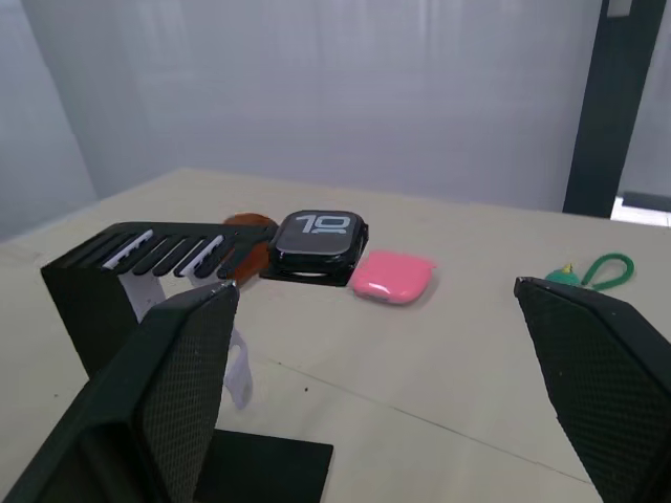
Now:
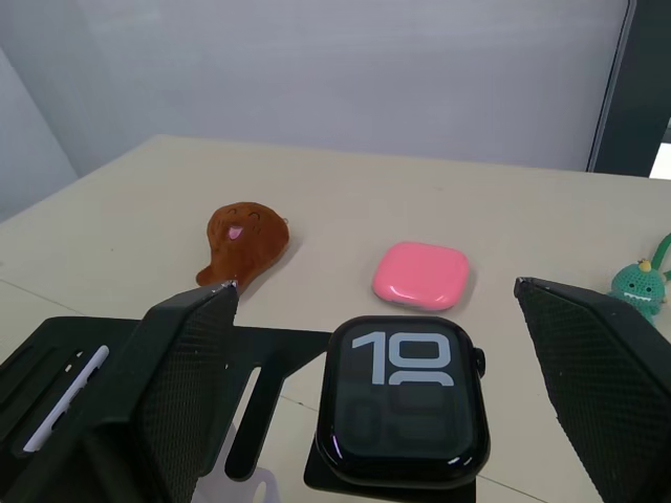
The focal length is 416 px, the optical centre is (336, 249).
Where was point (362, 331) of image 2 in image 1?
[303, 214]
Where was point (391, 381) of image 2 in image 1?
[312, 231]
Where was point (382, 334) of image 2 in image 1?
[314, 216]
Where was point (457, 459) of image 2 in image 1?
[339, 255]
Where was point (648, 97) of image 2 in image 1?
[602, 154]
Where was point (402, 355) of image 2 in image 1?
[322, 223]
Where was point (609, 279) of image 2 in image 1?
hidden
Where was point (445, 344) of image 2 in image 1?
[347, 220]
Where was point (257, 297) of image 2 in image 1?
[252, 288]
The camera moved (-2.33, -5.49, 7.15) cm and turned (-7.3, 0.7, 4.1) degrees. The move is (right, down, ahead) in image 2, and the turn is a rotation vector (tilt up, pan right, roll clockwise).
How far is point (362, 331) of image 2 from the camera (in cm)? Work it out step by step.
Same point in image 1: (303, 214)
Lens distortion: small
Without the rotation = (303, 214) rotated by (7.3, -0.7, -4.1) degrees = (293, 162)
Disparity in y = 162 − 331 = -169 px
Pixels from centre = 162 − 249 = -87 px
Depth = (focal length × move down − pixels from centre × move ahead) / disparity = (416 × (-5.49) − (-87) × 7.15) / (-169) = (-2283.84 − (-622.05)) / (-169) = -1661.79 / (-169) = 9.8 cm
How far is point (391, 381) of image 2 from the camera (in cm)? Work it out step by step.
Same point in image 1: (312, 231)
Lens distortion: small
Without the rotation = (312, 231) rotated by (7.3, -0.7, -4.1) degrees = (303, 179)
Disparity in y = 179 − 381 = -202 px
Pixels from centre = 179 − 249 = -70 px
Depth = (focal length × move down − pixels from centre × move ahead) / disparity = (416 × (-5.49) − (-70) × 7.15) / (-202) = (-2283.84 − (-500.5)) / (-202) = -1783.34 / (-202) = 8.8 cm
